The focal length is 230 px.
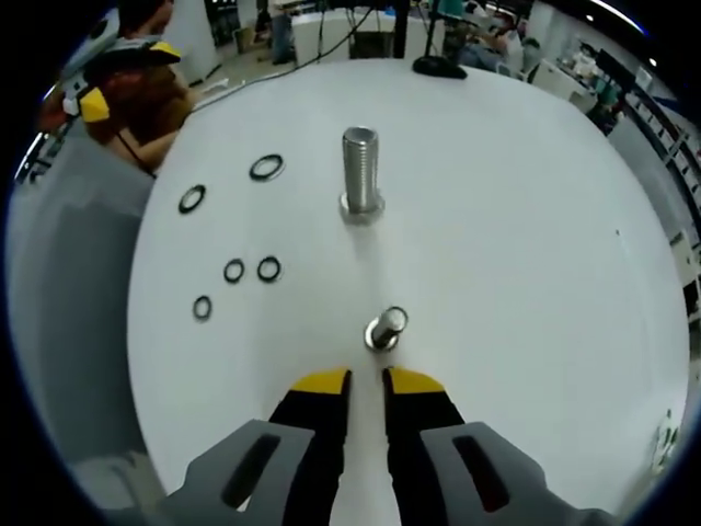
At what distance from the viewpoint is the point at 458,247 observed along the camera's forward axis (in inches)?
6.08

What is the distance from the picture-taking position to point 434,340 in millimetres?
130

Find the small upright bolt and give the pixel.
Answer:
[387, 327]

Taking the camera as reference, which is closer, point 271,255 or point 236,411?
point 236,411

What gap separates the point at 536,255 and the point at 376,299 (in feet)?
0.460

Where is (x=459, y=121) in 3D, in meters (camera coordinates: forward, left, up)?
(0.226, -0.125, 0.181)

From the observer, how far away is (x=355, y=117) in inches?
8.71

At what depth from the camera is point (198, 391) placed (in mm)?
114

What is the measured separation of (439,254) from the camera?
0.499 feet

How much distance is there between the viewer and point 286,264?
151mm

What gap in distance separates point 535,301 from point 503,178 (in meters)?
0.125

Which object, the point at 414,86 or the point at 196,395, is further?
the point at 414,86

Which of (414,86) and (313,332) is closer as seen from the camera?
(313,332)

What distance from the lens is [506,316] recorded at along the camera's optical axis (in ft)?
0.438

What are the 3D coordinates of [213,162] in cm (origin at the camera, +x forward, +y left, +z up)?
(20.1, 16.1, 11.6)

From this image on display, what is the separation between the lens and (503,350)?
12.4cm

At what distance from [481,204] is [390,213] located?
0.081 m

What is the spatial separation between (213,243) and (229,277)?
3.8cm
